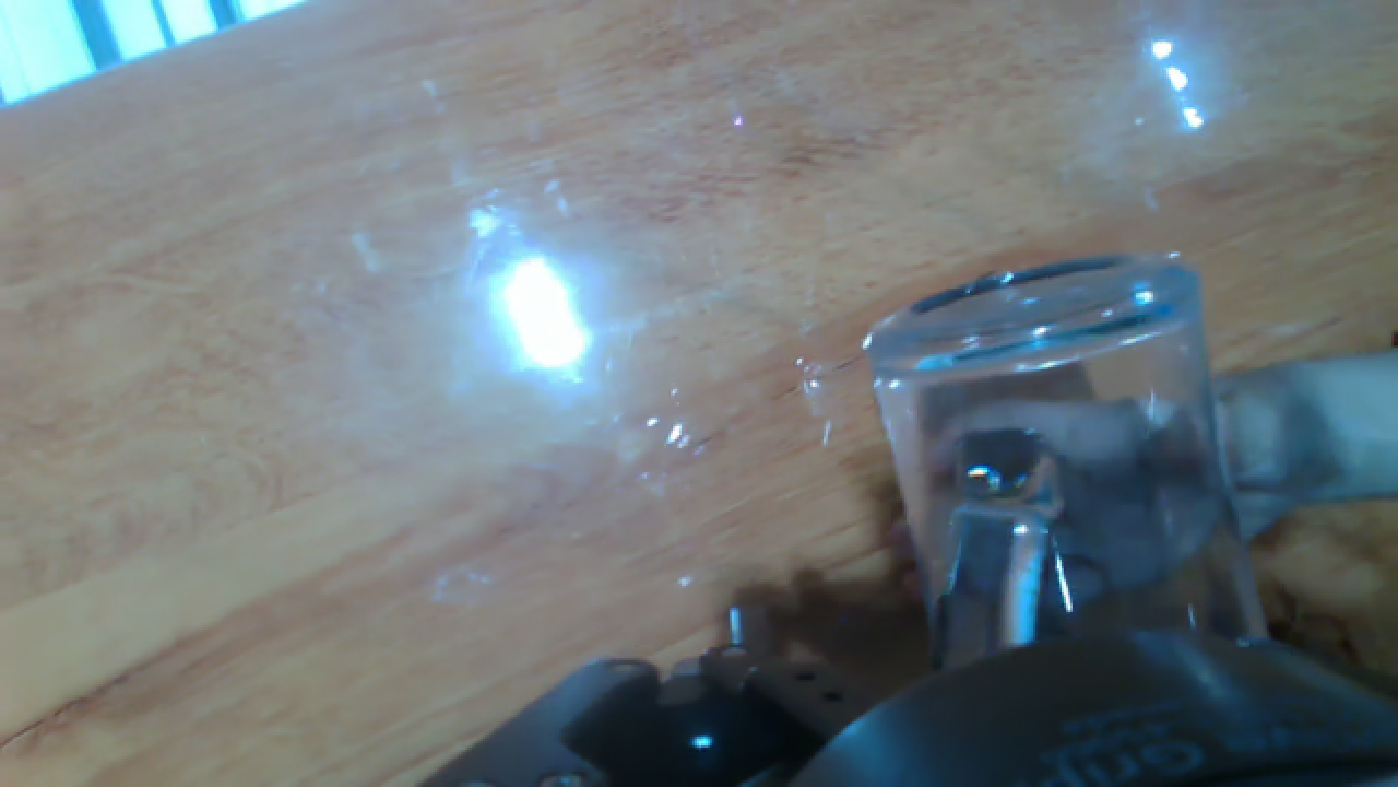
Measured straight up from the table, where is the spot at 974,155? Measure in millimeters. 0 millimeters.
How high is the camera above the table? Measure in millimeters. 354 millimeters.
